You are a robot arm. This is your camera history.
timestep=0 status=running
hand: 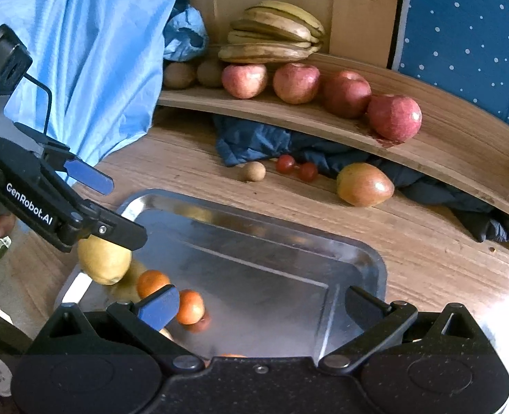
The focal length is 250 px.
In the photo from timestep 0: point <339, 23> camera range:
283 mm
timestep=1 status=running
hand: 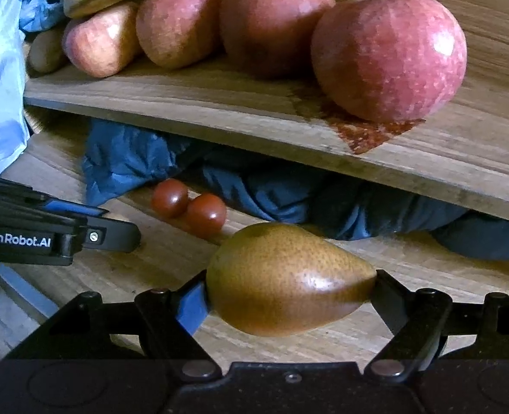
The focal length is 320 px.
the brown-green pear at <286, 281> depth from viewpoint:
112 mm
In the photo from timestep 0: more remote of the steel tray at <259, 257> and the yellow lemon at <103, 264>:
The steel tray
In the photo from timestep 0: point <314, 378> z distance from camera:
48 mm
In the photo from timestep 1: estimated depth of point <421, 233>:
168 mm
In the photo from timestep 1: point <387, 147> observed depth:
126 mm
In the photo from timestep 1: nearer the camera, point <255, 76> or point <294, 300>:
Point <294, 300>
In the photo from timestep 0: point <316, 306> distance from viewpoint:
212 mm
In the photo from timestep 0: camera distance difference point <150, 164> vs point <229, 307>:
151 mm
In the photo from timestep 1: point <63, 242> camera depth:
131 mm
